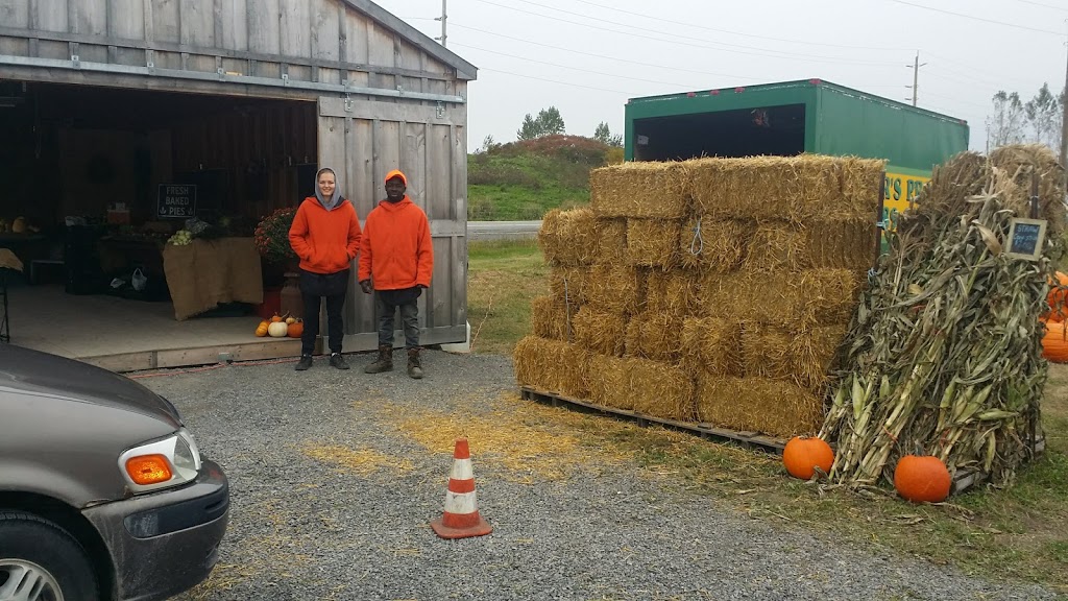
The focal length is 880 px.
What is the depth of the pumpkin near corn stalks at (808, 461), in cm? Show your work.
Edge pixels: (782, 456), (834, 456)
Real size ≈ 33.0 cm
Size in pixels = 834 - 782 = 52 px
Depth = focal length × real size / size in pixels = 880 × 33.0 / 52 = 558.5 cm
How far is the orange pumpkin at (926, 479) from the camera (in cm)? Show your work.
Edge pixels: (893, 479), (951, 479)
Real size ≈ 33.4 cm
Size in pixels = 951 - 893 = 58 px
Depth = focal length × real size / size in pixels = 880 × 33.4 / 58 = 506.8 cm
